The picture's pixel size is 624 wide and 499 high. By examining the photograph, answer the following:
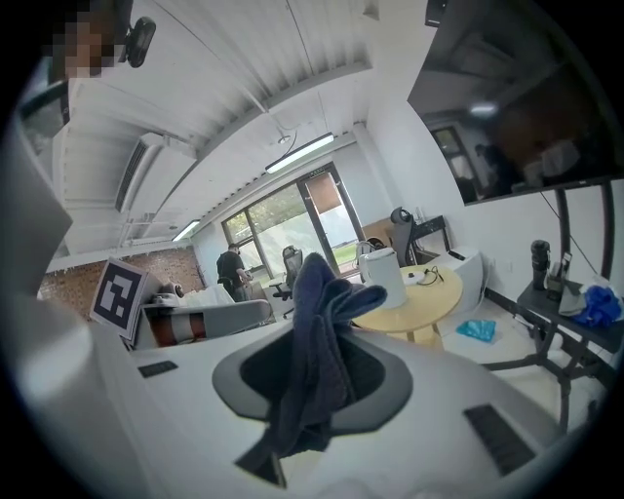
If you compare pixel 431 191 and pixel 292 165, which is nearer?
pixel 431 191

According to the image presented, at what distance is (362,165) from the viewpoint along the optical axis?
2.58m

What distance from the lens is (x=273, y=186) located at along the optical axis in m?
3.13

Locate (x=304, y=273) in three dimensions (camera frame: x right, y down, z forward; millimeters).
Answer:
(-7, 20, 105)

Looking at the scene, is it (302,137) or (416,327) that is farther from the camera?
(302,137)

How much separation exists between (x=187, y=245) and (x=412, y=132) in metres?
5.59

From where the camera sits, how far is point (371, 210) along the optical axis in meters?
2.66

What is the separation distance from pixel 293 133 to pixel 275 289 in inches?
109.55

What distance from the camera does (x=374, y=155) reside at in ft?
7.31

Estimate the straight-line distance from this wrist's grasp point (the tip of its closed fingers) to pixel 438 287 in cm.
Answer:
70.5

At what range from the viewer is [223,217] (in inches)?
143.61

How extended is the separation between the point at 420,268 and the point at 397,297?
0.36m

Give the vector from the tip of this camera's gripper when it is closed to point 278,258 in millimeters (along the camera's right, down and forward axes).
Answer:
(-894, 251, 3452)

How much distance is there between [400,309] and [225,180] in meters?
3.29

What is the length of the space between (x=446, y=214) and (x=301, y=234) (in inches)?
106.76

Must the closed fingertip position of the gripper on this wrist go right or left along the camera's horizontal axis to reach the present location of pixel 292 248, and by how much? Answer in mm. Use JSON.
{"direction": "left", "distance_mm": 326}

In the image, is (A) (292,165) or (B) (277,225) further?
(B) (277,225)

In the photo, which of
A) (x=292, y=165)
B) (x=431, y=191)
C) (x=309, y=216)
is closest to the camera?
(x=431, y=191)

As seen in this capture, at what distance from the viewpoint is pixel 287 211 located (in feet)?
11.01

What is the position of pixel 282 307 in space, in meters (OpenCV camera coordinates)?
(-0.625, 1.178, 2.663)

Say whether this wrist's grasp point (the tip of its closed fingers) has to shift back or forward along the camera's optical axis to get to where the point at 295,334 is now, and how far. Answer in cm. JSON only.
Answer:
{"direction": "back", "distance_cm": 2.2}

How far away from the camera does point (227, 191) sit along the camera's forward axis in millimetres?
2923

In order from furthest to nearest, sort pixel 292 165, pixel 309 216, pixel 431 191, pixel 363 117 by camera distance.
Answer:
pixel 309 216, pixel 292 165, pixel 363 117, pixel 431 191

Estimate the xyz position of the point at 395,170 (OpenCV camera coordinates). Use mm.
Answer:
(1260, -1196, 1963)

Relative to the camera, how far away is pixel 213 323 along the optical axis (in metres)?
0.10

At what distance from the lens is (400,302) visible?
1.827 ft

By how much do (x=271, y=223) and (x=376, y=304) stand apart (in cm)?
361.5
